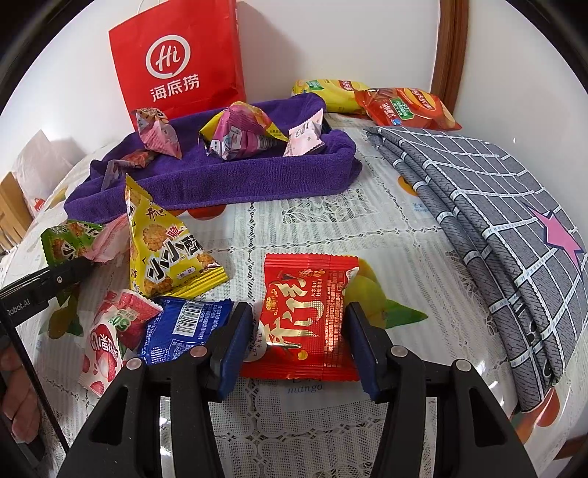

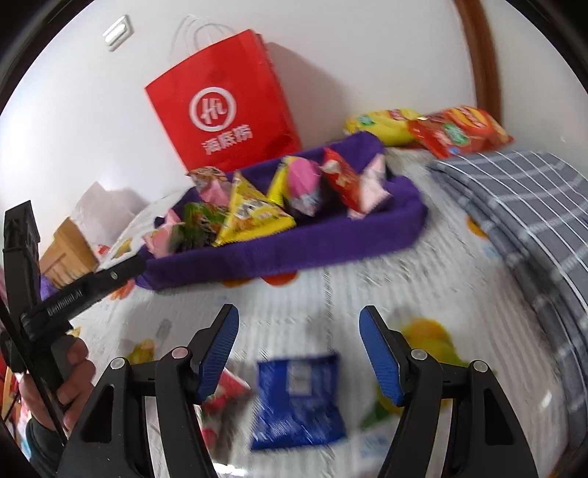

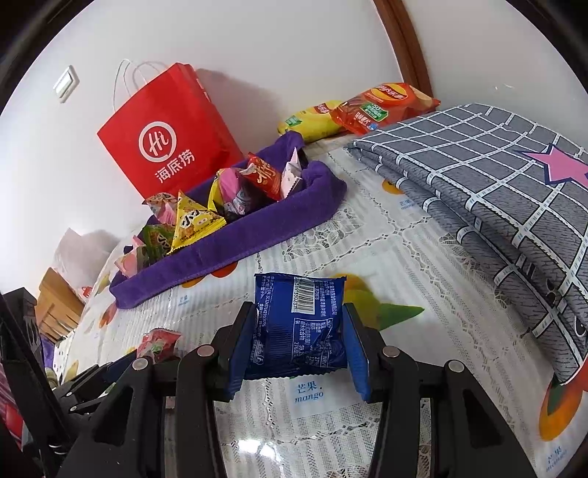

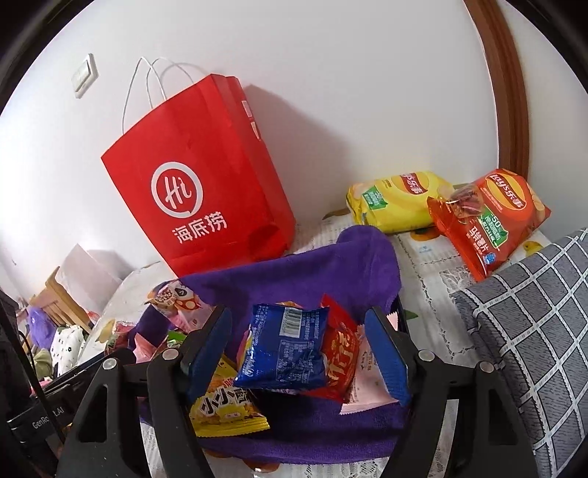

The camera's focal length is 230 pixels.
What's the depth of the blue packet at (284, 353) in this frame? about 118 millimeters
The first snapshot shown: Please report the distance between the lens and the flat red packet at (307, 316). about 103 millimeters
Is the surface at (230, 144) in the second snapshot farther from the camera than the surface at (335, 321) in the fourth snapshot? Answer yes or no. yes
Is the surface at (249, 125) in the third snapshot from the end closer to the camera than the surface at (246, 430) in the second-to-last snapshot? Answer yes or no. no
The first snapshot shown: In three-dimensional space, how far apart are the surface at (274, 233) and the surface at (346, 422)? about 131 millimeters
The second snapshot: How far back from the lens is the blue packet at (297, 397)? about 106 millimeters
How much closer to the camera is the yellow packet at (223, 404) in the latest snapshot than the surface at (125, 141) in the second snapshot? 310 millimeters
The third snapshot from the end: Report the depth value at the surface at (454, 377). about 60 millimeters
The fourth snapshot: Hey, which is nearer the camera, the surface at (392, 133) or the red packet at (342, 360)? the red packet at (342, 360)
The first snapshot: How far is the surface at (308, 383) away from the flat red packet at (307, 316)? about 34 millimeters
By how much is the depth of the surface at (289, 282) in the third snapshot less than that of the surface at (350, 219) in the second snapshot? 43 millimeters
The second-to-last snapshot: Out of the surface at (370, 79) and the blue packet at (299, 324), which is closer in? the blue packet at (299, 324)
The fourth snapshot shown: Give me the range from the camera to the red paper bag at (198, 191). about 268 millimeters
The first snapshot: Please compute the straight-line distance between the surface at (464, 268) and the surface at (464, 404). about 126 millimeters
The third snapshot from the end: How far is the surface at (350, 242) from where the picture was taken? about 172 millimeters
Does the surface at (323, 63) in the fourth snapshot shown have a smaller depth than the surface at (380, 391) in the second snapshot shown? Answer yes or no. no
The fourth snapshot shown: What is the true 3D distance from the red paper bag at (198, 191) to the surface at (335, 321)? about 232 millimeters
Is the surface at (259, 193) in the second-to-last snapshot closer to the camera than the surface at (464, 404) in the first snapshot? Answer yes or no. no
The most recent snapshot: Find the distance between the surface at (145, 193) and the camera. about 268 millimeters
